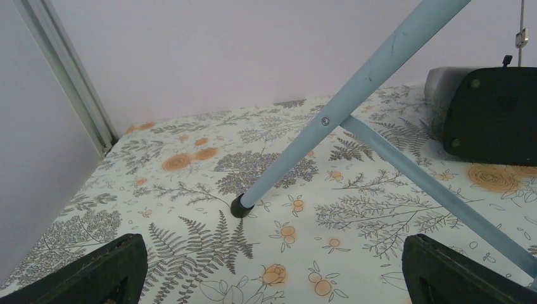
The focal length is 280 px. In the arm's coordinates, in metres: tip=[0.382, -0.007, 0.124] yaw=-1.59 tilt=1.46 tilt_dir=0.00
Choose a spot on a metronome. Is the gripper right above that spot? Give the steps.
Metronome: pixel (487, 114)
Where the gripper would land: below the picture
Gap right in the picture ≈ 0.201 m
Gap up in the picture ≈ 0.181 m
Picture right, in the arm's axes = (cos(yaw), sin(yaw)) = (cos(-1.59), sin(-1.59)) = (-0.019, -1.000)
Picture up, in the arm's axes = (-sin(yaw), cos(yaw)) = (1.000, -0.019)
Move = gap right × picture right + gap up × picture up = 0.201 × (-0.019, -1.000) + 0.181 × (1.000, -0.019) = (0.177, -0.204) m
New position = tip + move = (0.382, -0.007) + (0.177, -0.204) = (0.559, -0.211) m
Distance to move = √(0.177² + (-0.204)²) = 0.270 m
Lined up (within 0.02 m)? 0.270 ≥ 0.02, so no
